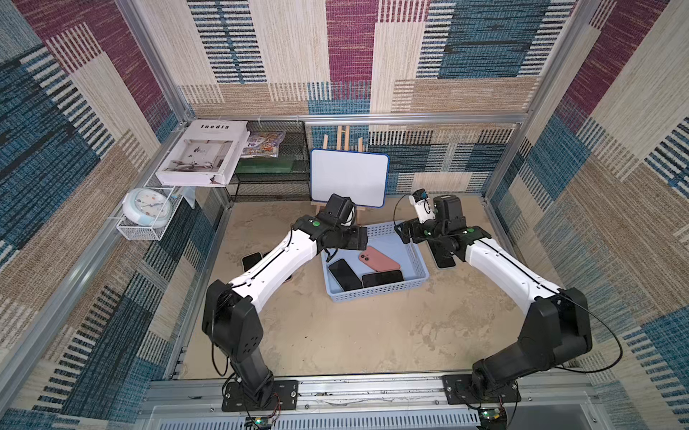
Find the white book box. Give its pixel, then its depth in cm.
(208, 152), 76.7 cm
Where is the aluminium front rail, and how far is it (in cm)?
(544, 401), 73.6 cm
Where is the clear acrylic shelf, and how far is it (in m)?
(145, 233), 0.673 m
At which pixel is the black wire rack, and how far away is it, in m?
(284, 177), 1.171 m
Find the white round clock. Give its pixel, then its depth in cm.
(150, 208), 67.7 cm
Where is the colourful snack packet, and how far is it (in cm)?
(262, 143), 86.5 cm
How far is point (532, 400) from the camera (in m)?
0.736
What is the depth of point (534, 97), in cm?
90.9
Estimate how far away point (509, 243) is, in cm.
111.6
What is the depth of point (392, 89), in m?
0.897
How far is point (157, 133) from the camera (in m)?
0.824
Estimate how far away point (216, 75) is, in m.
0.845
